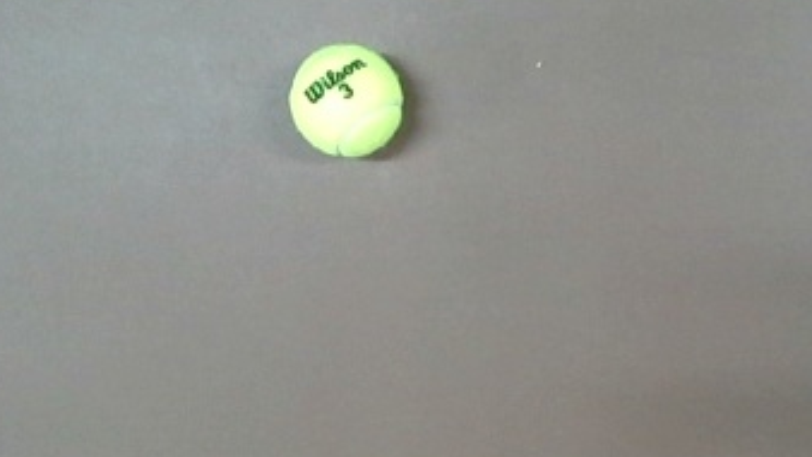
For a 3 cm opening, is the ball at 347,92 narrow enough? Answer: No.
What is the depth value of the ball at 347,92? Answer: 54.4 cm.
